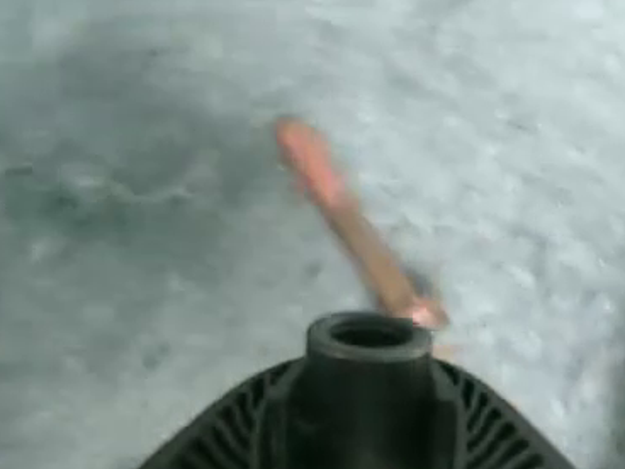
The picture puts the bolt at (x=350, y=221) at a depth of 21.0cm.
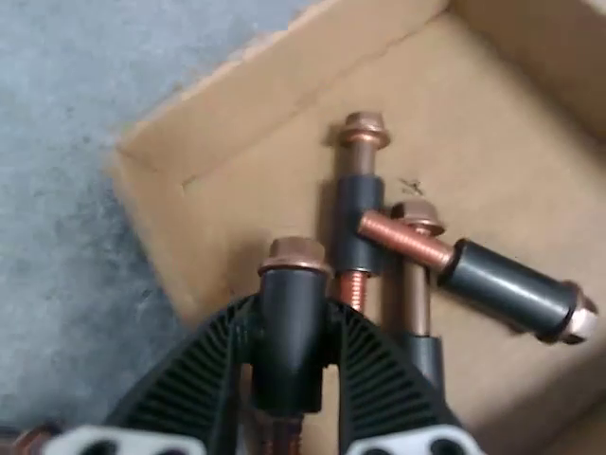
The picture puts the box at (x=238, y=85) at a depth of 15.0cm.
